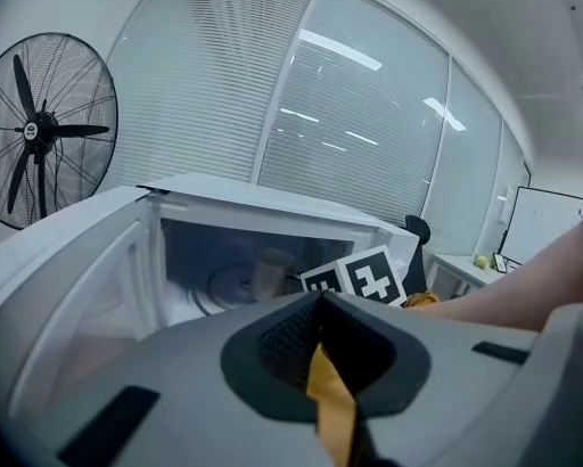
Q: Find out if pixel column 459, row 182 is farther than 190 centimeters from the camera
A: No
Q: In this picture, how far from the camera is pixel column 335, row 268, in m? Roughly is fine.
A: Somewhere near 0.16 meters.
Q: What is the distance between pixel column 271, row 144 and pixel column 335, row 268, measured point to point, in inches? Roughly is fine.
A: It's about 29 inches.
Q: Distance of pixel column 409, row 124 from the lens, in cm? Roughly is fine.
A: Estimated at 76 centimeters.
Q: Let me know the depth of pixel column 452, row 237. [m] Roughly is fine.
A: The camera is 1.09 meters from pixel column 452, row 237.
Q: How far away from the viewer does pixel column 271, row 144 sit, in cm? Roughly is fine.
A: Maybe 73 centimeters.
